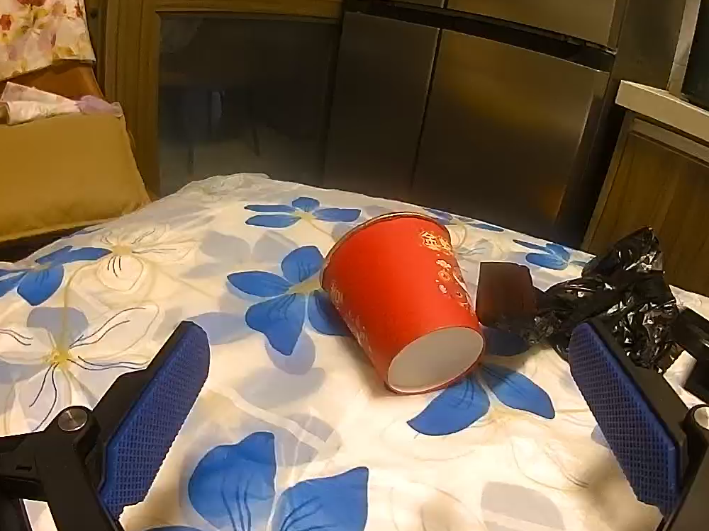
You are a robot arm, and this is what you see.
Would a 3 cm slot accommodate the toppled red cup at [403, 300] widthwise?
no
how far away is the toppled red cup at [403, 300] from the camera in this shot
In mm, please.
204
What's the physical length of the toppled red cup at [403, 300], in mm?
98
